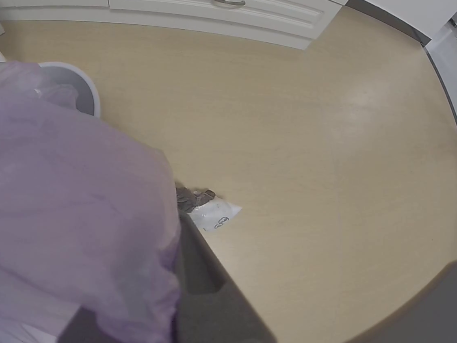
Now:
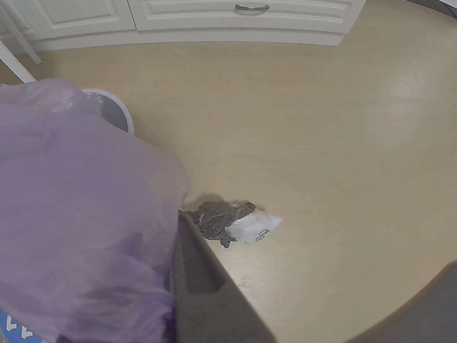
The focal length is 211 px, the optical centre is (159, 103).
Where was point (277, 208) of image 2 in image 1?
[236, 198]
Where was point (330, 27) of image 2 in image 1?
[300, 31]
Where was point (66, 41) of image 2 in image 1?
[34, 11]
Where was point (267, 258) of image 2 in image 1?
[225, 245]
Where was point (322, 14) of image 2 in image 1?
[295, 17]
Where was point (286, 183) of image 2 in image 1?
[246, 174]
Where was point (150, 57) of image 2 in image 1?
[120, 37]
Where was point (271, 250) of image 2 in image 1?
[229, 237]
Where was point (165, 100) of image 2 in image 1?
[132, 83]
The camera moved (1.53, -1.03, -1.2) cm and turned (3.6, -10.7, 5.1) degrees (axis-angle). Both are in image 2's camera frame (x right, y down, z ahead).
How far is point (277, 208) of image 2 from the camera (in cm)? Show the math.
In image 1: (236, 198)
Lens distortion: too large to triangulate
Depth by eye ≈ 45.5 cm
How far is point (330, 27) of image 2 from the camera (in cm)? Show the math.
In image 1: (300, 31)
Lens distortion: too large to triangulate
Depth by eye ≈ 59.8 cm
